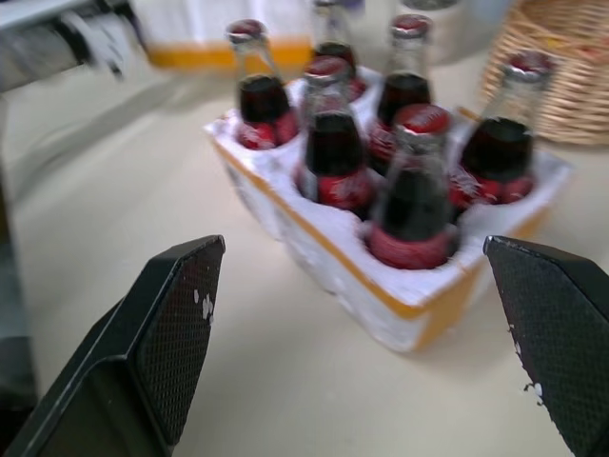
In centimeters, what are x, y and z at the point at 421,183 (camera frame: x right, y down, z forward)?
(6.5, -2.4, 20.0)

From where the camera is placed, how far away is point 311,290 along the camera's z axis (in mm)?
329

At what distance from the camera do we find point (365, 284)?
23.1cm

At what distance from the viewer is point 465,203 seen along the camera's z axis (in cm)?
25.3

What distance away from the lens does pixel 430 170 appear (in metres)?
0.20

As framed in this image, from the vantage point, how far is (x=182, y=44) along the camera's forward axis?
487 mm

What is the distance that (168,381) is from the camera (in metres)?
0.07

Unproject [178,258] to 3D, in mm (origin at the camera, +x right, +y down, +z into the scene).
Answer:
(-25, 6, 76)

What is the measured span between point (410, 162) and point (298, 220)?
9.7cm

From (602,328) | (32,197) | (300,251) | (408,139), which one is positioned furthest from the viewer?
(32,197)

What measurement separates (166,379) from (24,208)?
49.8 centimetres

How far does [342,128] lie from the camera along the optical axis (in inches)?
9.56

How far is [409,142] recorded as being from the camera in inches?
7.36

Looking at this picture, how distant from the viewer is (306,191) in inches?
10.78

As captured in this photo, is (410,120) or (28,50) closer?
(410,120)

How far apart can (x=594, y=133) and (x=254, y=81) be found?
1.168 feet

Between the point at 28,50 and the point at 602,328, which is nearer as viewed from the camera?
the point at 602,328

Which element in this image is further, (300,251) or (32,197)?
(32,197)

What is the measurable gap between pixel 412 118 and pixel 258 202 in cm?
16.6

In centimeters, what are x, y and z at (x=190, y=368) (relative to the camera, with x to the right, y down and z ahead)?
(-2.2, 2.8, 7.5)

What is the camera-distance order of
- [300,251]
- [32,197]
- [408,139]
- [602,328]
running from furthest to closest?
[32,197], [300,251], [408,139], [602,328]

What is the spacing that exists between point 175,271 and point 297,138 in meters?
0.27

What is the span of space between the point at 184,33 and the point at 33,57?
0.17 m
